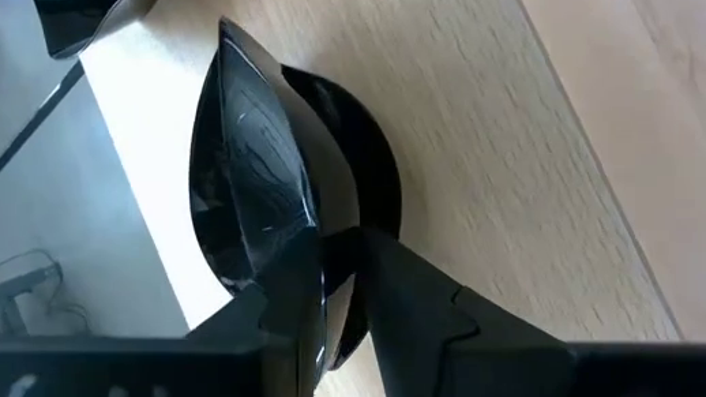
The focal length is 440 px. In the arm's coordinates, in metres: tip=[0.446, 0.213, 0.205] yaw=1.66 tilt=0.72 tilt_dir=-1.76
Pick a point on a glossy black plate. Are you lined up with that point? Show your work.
Glossy black plate: pixel (258, 178)
Where the gripper would land if lowered vertically: (417, 221)
Offset right in the image ≈ -0.022 m
Offset up in the image ≈ 0.017 m
Image right, in the arm's axes = (cos(yaw), sin(yaw)) = (cos(1.66), sin(1.66)) = (-0.089, 0.996)
Image up, in the arm's axes = (-sin(yaw), cos(yaw)) = (-0.996, -0.089)
Move = offset right × image right + offset up × image up = -0.022 × (-0.089, 0.996) + 0.017 × (-0.996, -0.089) = (-0.015, -0.023) m
Goal = tip + move = (0.446, 0.213) + (-0.015, -0.023) = (0.431, 0.190) m
Length of the move = √((-0.015)² + (-0.023)²) = 0.027 m
Lined up (within 0.02 m)? 0.027 ≥ 0.02, so no
